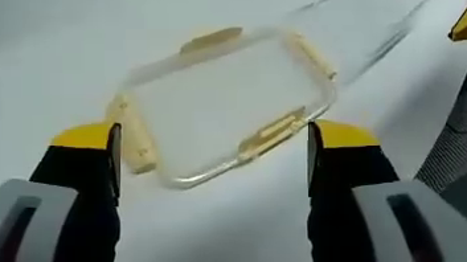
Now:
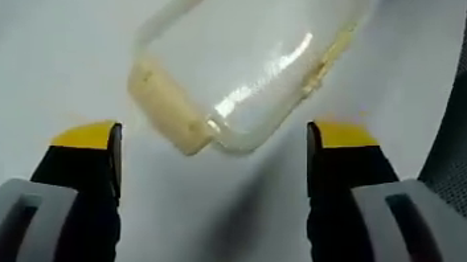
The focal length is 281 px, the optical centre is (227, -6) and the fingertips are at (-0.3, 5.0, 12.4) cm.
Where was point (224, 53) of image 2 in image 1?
[189, 109]
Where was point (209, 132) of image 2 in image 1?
[154, 161]
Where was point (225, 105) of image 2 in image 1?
[175, 146]
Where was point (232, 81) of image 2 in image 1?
[187, 131]
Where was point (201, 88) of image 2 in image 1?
[161, 128]
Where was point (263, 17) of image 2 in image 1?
[232, 92]
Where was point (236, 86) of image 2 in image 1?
[189, 135]
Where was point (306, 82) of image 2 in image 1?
[244, 150]
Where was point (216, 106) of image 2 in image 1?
[167, 144]
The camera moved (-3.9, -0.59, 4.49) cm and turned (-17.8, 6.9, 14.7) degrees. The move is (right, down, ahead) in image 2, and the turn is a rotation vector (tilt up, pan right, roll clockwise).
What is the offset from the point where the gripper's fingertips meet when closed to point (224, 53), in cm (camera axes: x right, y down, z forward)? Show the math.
In image 1: (189, 109)
Lens distortion: small
With the camera's turn undone = (189, 109) rotated by (17.8, -6.9, -14.7) degrees = (176, 27)
Shift in x = 176 − 224 = -48 px
Pixels from centre = 176 − 227 = -51 px
Depth = (focal length × move right − pixels from centre × move ahead) / shift = (281 × (-3.9) − (-51) × 4.49) / (-48) = (-1095.9 − (-228.99)) / (-48) = -866.91 / (-48) = 18.1 cm
Right of the camera = (x − centre x) × depth / focal length = (224 − 227) × 18.1 / 281 = -0.2 cm
Down from the camera = (y − centre y) × depth / focal length = (53 − (-6)) × 18.1 / 281 = 3.8 cm
Offset = (right, down, depth) − fingertips = (-0.2, 3.8, 18.1) − (-0.3, 5.0, 12.4) = (0.1, -1.2, 5.7) cm
Between the fingers? no
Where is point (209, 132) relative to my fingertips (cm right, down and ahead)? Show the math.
In image 1: (154, 161)
Lens distortion: too large to triangulate
Estimated depth ≈ 15.3 cm
Right of the camera ≈ -1.1 cm
Down from the camera ≈ 8.3 cm
Offset = (right, down, depth) − fingertips = (-1.1, 8.3, 15.3) − (-0.3, 5.0, 12.4) = (-0.8, 3.3, 2.9) cm
Between the fingers? no
